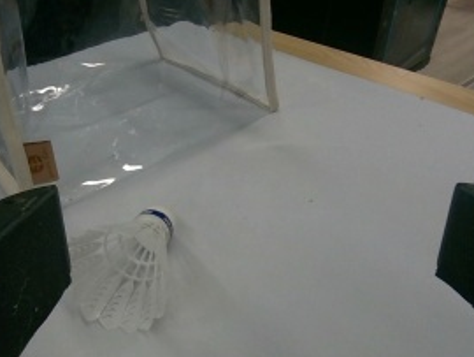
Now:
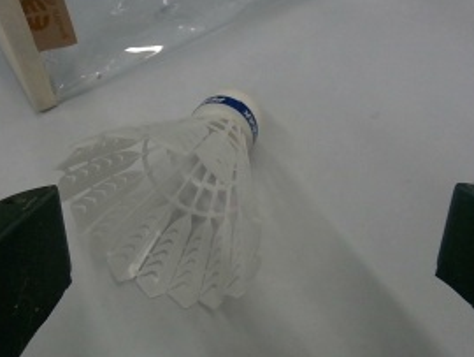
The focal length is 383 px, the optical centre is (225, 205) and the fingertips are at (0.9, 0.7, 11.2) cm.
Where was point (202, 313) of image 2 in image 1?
[140, 335]
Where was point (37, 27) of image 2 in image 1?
[35, 171]
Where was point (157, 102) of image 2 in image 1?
[110, 215]
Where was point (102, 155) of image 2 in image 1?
[82, 244]
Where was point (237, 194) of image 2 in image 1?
[161, 266]
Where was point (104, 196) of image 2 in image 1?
[81, 268]
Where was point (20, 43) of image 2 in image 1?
[23, 180]
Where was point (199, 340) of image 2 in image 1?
[138, 350]
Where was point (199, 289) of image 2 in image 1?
[138, 322]
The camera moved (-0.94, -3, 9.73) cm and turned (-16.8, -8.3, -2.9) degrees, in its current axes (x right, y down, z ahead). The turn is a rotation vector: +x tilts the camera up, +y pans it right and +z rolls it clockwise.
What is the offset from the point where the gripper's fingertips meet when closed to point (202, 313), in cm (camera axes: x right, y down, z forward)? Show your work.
In image 1: (140, 335)
Lens distortion: small
With the camera's turn undone = (140, 335) rotated by (16.8, 8.3, 2.9) degrees = (197, 214)
Disparity in y = 214 − 313 = -99 px
Pixels from centre = 214 − 205 = 9 px
Depth = (focal length × move down − pixels from centre × move ahead) / disparity = (383 × (-3) − 9 × 9.73) / (-99) = (-1149 − 87.57) / (-99) = -1236.57 / (-99) = 12.5 cm
Right of the camera = (x − centre x) × depth / focal length = (202 − 225) × 12.5 / 383 = -0.8 cm
Down from the camera = (y − centre y) × depth / focal length = (313 − 205) × 12.5 / 383 = 3.5 cm
Offset = (right, down, depth) − fingertips = (-0.8, 3.5, 12.5) − (0.9, 0.7, 11.2) = (-1.7, 2.8, 1.3) cm
Between the fingers? no
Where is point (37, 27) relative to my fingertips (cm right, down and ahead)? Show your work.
In image 1: (35, 171)
Lens distortion: small
With the camera's turn undone = (35, 171) rotated by (16.8, 8.3, 2.9) degrees = (94, 48)
Disparity in x = 94 − 37 = 57 px
Pixels from centre = 94 − 225 = -131 px
Depth = (focal length × move right − pixels from centre × move ahead) / disparity = (383 × (-0.94) − (-131) × 9.73) / 57 = (-360.02 − (-1274.63)) / 57 = 914.61 / 57 = 16.0 cm
Right of the camera = (x − centre x) × depth / focal length = (37 − 225) × 16.0 / 383 = -7.9 cm
Down from the camera = (y − centre y) × depth / focal length = (27 − 205) × 16.0 / 383 = -7.4 cm
Offset = (right, down, depth) − fingertips = (-7.9, -7.4, 16.0) − (0.9, 0.7, 11.2) = (-8.8, -8.1, 4.8) cm
Between the fingers? no
